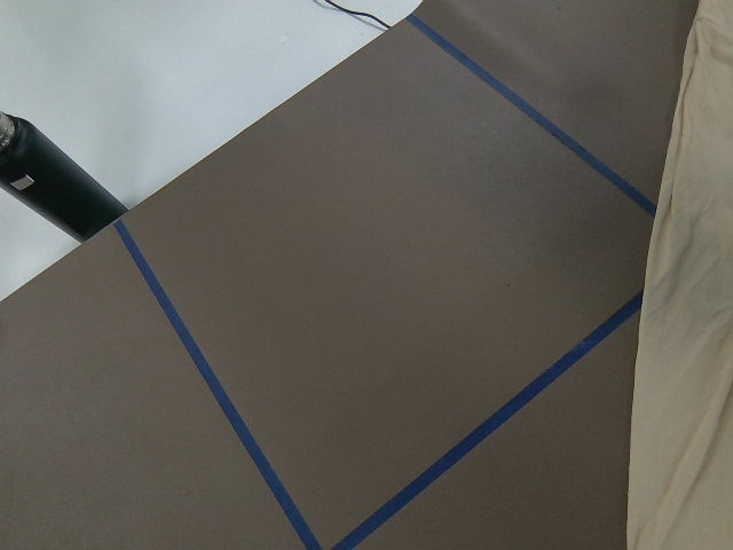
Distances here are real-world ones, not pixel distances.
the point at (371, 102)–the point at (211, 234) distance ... 220 mm
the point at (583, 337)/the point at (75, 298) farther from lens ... the point at (75, 298)
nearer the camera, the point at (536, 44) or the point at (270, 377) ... the point at (270, 377)
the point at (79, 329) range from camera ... 522 mm
